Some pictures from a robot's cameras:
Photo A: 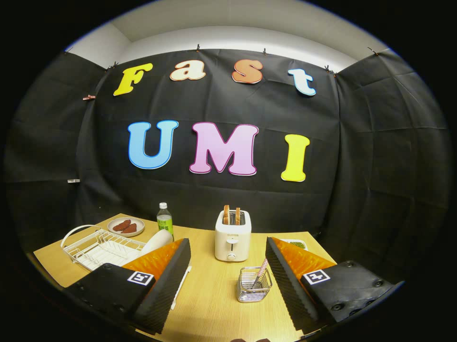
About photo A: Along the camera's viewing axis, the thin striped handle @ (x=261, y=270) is 31 centimeters out.
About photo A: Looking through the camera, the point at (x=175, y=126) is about 79 centimeters away.
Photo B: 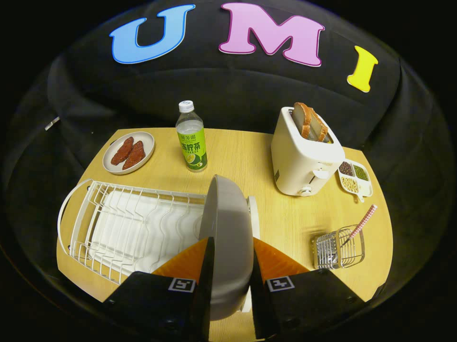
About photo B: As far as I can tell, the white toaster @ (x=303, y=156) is 26 centimeters from the camera.
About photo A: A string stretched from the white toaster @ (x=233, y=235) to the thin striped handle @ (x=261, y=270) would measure 17 centimeters.
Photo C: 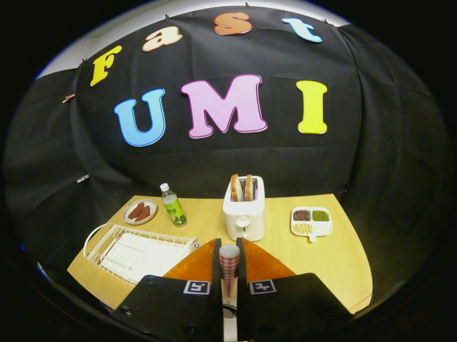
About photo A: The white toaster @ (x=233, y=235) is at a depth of 45 centimeters.
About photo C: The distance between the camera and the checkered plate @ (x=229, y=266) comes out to 9 centimeters.
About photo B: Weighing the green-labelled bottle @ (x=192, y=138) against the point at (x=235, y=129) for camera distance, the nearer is the green-labelled bottle @ (x=192, y=138).
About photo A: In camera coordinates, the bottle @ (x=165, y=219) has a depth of 54 centimeters.
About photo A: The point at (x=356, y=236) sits 58 centimeters from the camera.
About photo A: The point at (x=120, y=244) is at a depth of 45 centimeters.
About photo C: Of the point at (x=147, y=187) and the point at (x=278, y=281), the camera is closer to the point at (x=278, y=281).
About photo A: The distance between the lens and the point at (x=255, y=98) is 81 centimeters.
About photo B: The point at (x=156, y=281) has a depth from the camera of 6 centimeters.
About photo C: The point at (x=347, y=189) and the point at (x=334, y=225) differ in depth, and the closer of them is the point at (x=334, y=225).
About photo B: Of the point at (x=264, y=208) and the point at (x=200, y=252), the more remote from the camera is the point at (x=264, y=208).
